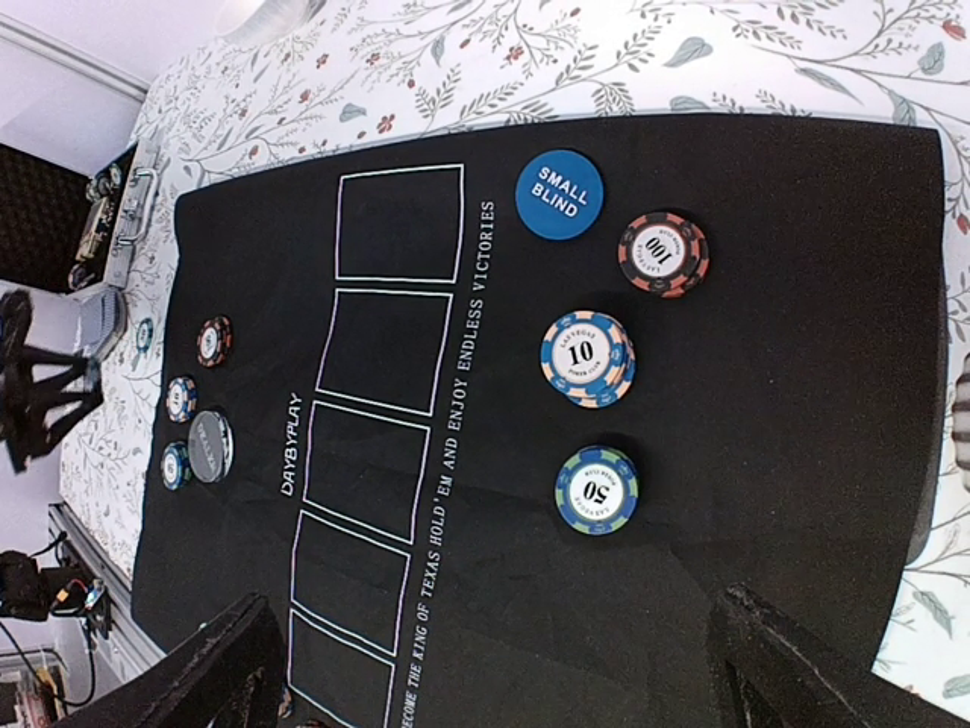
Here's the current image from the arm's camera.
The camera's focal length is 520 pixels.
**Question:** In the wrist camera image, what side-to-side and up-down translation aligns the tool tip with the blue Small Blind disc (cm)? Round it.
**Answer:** Right by 4 cm; up by 6 cm

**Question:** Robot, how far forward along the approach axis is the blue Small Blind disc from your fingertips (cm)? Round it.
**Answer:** About 21 cm

